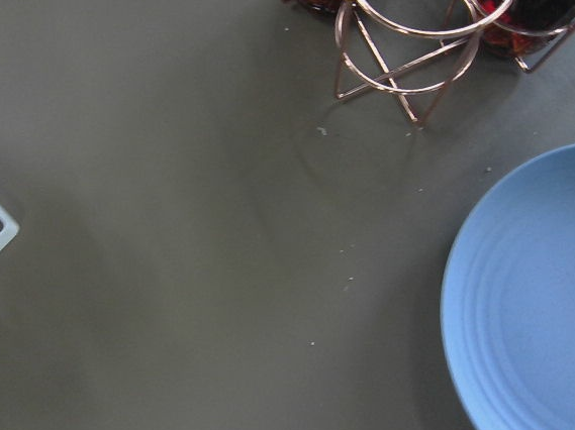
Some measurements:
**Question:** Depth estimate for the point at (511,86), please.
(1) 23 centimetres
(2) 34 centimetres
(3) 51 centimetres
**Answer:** 2

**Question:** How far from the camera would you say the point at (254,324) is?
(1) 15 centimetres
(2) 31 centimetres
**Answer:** 2

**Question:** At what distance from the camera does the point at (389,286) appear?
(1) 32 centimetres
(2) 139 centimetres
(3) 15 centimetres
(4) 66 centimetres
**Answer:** 1

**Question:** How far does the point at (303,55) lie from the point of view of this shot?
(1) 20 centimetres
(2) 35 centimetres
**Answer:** 2

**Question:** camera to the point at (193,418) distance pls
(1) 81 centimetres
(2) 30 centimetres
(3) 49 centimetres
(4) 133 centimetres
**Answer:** 2

